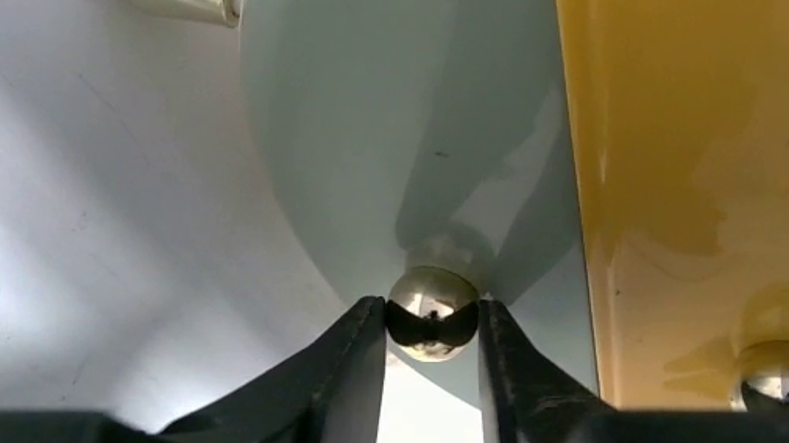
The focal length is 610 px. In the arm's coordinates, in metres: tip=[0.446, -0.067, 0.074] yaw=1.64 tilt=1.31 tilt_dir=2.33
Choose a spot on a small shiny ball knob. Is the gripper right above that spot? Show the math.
Small shiny ball knob: pixel (431, 308)
Going straight down, the gripper lands at: (431, 311)
Offset right in the picture ≈ -0.009 m
Offset up in the picture ≈ 0.005 m
Picture right, in the arm's axes = (cos(yaw), sin(yaw)) = (cos(1.64), sin(1.64)) = (-0.069, 0.998)
Picture up, in the arm's axes = (-sin(yaw), cos(yaw)) = (-0.998, -0.069)
Move = offset right · picture right + offset up · picture up = -0.009 · (-0.069, 0.998) + 0.005 · (-0.998, -0.069) = (-0.004, -0.009) m
Target = tip + move = (0.446, -0.067) + (-0.004, -0.009) = (0.442, -0.076) m
Distance to move = √((-0.004)² + (-0.009)²) = 0.010 m
Lined up (within 0.02 m)? 0.010 < 0.02, so yes
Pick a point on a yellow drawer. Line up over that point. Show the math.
Yellow drawer: pixel (747, 97)
Going straight down, the gripper lands at: (431, 311)
Offset right in the picture ≈ -0.043 m, ignoring height (the point only appears right of the landing spot because of the viewpoint)
Offset up in the picture ≈ 0.051 m
Picture right, in the arm's axes = (cos(yaw), sin(yaw)) = (cos(1.64), sin(1.64)) = (-0.069, 0.998)
Picture up, in the arm's axes = (-sin(yaw), cos(yaw)) = (-0.998, -0.069)
Move = offset right · picture right + offset up · picture up = -0.043 · (-0.069, 0.998) + 0.051 · (-0.998, -0.069) = (-0.048, -0.046) m
Target = tip + move = (0.446, -0.067) + (-0.048, -0.046) = (0.398, -0.113) m
Distance to move = √((-0.048)² + (-0.046)²) = 0.066 m
Already lined up (within 0.02 m)? 0.066 ≥ 0.02, so no
